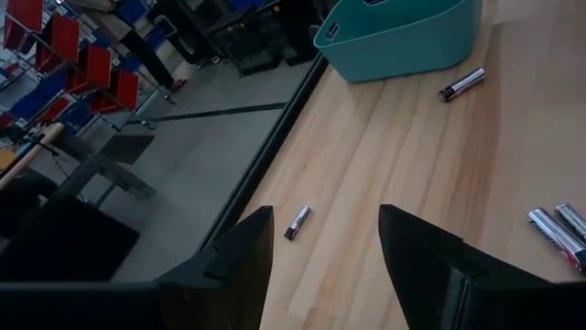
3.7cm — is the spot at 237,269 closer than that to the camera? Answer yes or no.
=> No.
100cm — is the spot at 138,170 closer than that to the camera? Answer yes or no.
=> No.
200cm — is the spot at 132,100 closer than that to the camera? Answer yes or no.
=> No.
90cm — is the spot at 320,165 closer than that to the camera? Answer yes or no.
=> Yes.
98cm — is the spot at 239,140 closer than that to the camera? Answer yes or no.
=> No.
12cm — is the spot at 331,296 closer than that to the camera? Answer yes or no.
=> No.
